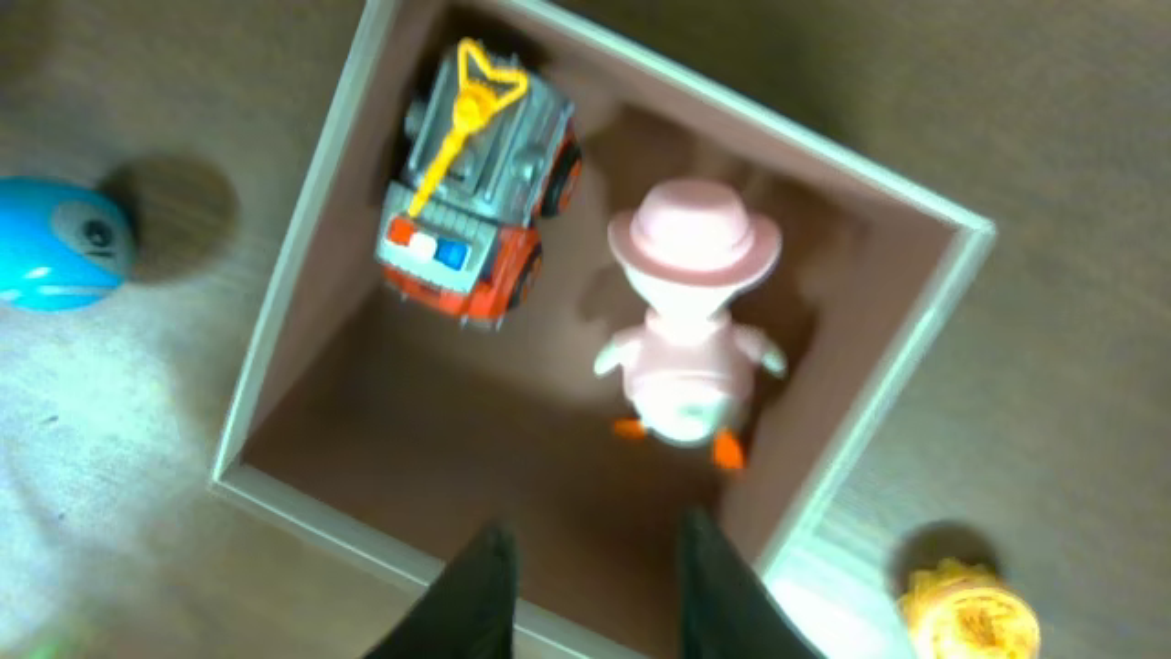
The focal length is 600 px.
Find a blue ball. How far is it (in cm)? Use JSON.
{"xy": [66, 237], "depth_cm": 24.7}
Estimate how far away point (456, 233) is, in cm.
20.5
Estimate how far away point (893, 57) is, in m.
0.25
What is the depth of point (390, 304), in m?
0.28
